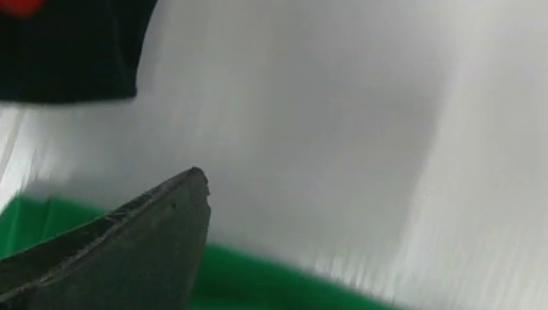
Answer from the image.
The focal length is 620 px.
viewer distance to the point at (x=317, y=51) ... 0.182 m
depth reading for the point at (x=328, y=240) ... 0.189 m
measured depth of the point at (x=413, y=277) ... 0.195 m
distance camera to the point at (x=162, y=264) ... 0.125 m
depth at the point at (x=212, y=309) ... 0.185 m
